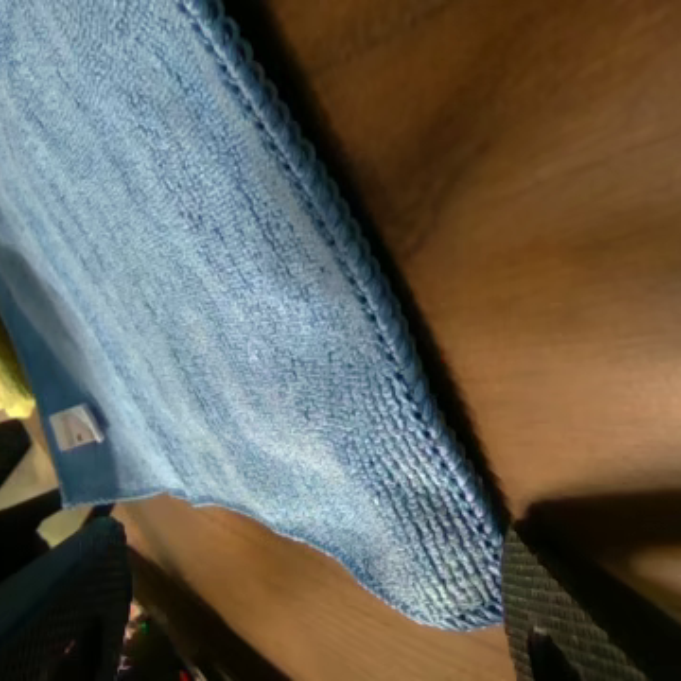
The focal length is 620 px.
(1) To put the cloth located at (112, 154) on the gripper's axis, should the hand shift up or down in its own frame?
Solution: up
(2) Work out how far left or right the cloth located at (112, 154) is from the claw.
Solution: 4.2 centimetres to the left
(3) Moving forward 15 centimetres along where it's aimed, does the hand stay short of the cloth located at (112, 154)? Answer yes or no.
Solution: no
